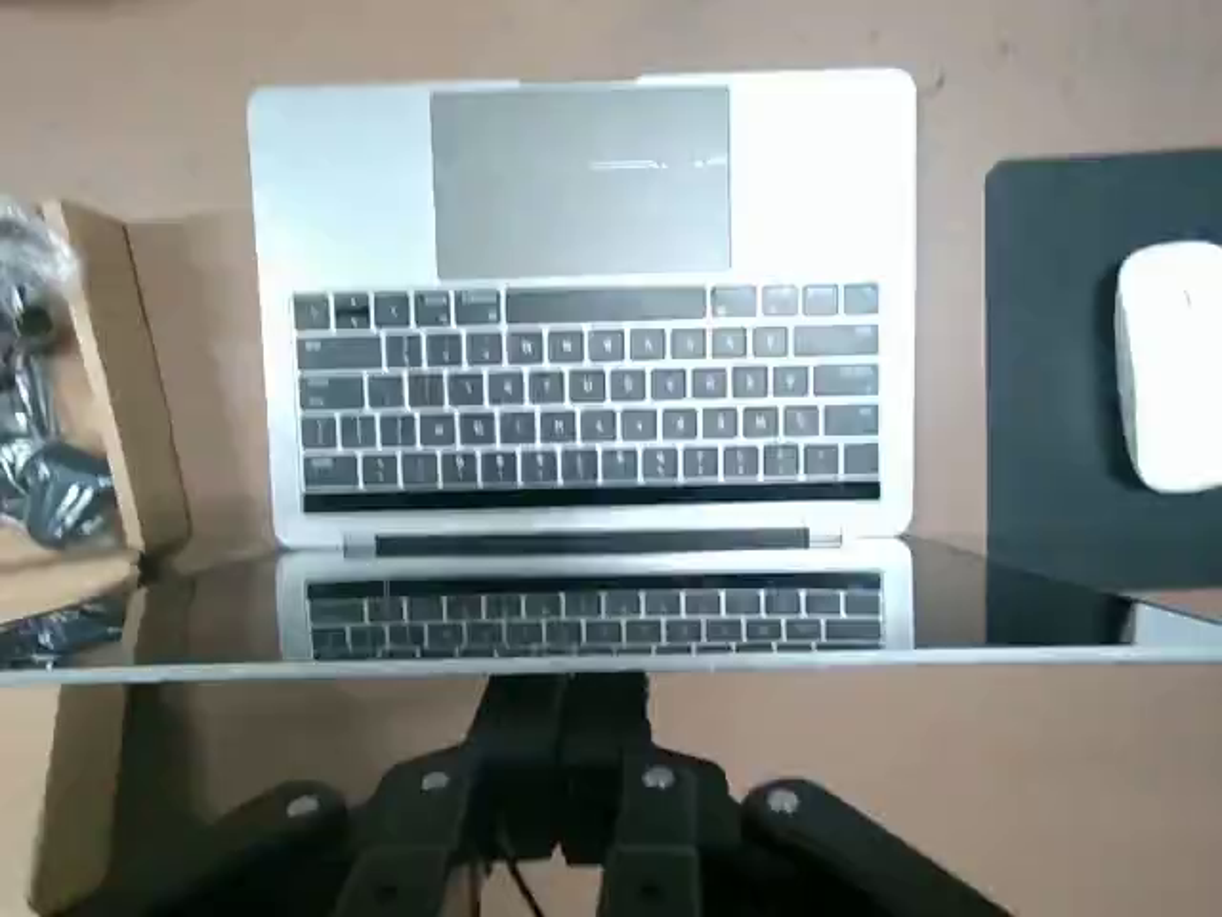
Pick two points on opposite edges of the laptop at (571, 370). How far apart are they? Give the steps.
True span ≈ 30.5 cm
Edges: (266, 378), (911, 363)
Apparent span = √((911 − 266)² + (378 − 363)²) = 645 px
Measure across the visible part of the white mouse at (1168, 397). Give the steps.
True span ≈ 11.3 cm
Edges: (1168, 243), (1168, 491)
Apparent span = 491 − 243 = 248 px
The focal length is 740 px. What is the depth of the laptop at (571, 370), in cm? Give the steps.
Depth = focal length × true span ÷ apparent span = 740 × 30.5 ÷ 645 = 35.0 cm
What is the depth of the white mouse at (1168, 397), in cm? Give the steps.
Depth = focal length × true span ÷ apparent span = 740 × 11.3 ÷ 248 = 33.7 cm
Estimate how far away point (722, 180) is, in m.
0.339
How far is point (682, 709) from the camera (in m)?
0.366
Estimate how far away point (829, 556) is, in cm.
34.4
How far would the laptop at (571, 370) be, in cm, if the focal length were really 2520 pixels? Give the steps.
Depth = focal length × true span ÷ apparent span = 2520 × 30.5 ÷ 645 = 119.2 cm
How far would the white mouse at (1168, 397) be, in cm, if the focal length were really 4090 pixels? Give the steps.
Depth = focal length × true span ÷ apparent span = 4090 × 11.3 ÷ 248 = 186.4 cm
